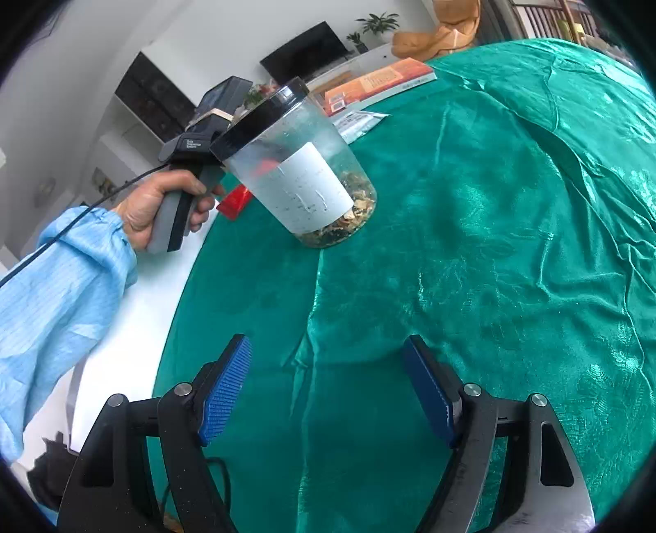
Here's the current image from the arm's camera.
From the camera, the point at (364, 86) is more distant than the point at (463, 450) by 32.0 cm.
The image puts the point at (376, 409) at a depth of 11.0 cm.
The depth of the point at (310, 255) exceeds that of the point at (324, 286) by 3.1 cm.
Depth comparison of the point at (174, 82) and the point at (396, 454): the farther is the point at (174, 82).
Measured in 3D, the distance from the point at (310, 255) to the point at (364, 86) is 36.8 cm.
